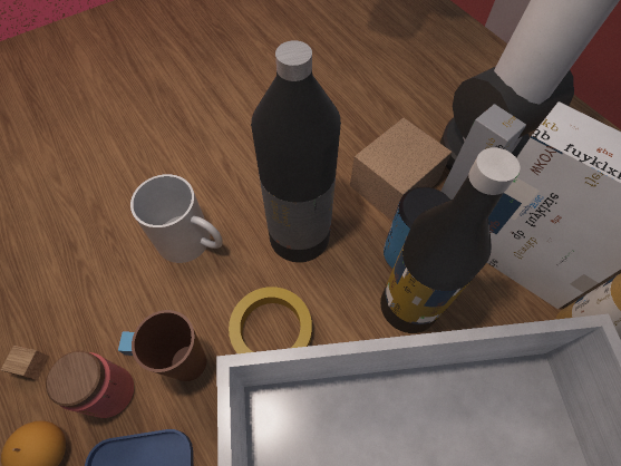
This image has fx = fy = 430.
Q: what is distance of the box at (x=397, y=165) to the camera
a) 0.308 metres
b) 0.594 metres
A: b) 0.594 metres
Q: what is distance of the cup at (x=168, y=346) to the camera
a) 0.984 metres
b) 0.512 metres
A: b) 0.512 metres
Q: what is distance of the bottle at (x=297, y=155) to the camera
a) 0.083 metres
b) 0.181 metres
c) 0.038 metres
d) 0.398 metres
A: d) 0.398 metres
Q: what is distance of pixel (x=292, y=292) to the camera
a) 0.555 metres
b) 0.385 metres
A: a) 0.555 metres
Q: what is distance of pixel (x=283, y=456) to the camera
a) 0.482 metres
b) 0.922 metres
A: a) 0.482 metres
